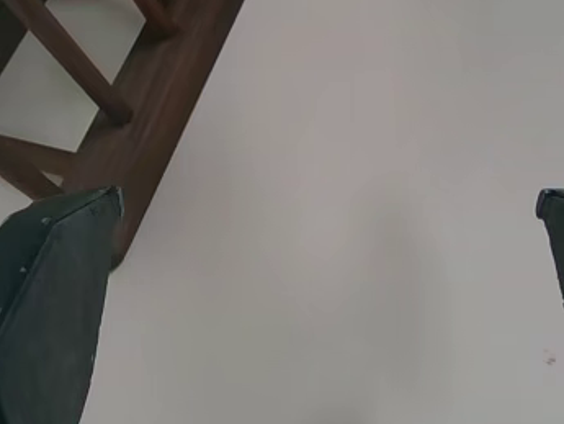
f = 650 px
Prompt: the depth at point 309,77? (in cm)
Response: Depth: 21.5 cm.

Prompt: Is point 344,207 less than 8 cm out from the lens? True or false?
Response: false

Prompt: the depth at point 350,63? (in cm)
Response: 21.3 cm.

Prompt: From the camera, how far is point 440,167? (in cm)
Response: I'd estimate 18.8 cm.

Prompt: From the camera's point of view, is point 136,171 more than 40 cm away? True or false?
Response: false

